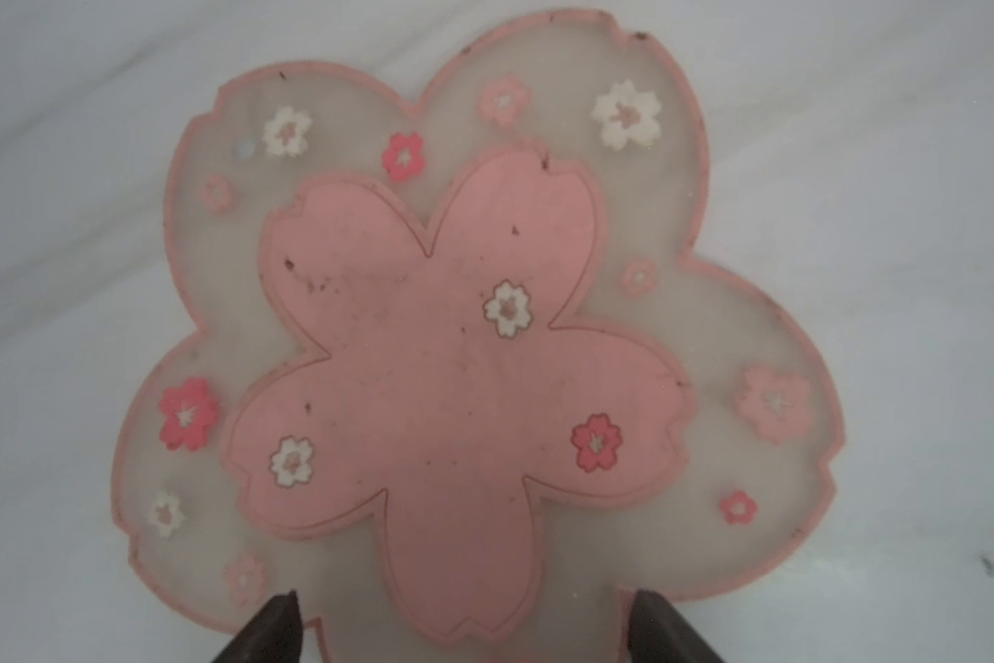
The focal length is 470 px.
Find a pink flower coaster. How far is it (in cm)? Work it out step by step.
Pixel: (477, 384)
Endpoints: (185, 615), (705, 137)
Apparent span = √((705 - 185)² + (615 - 137)²) = 706 px
Real span ≈ 15.1 cm
Distance = focal length × real span / apparent span = 470 × 15.1 / 706 = 10.1 cm
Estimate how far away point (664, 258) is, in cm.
9.9
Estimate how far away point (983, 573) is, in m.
0.088
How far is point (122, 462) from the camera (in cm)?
10.9
